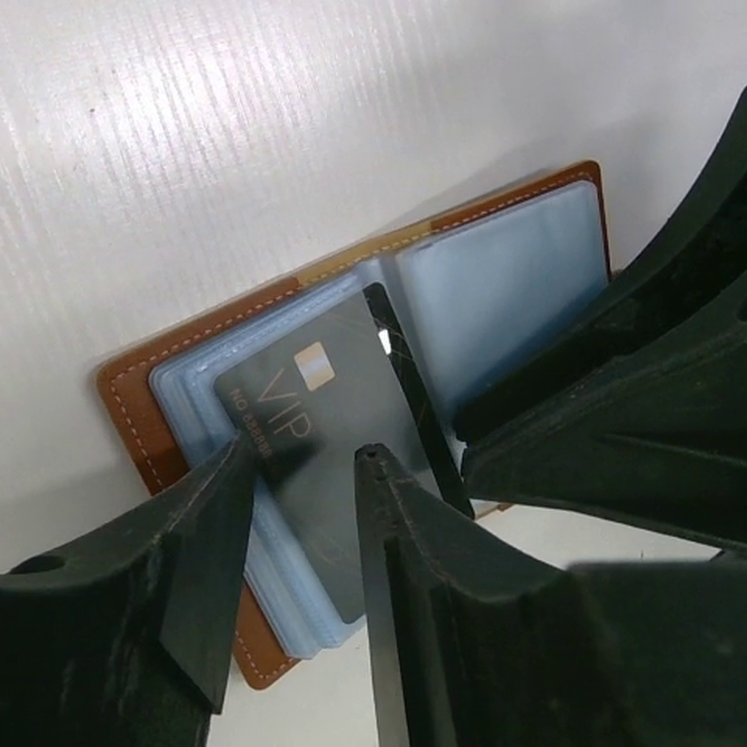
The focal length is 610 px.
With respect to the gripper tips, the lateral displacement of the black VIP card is 10 mm to the right.
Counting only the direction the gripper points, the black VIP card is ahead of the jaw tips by 21 mm.
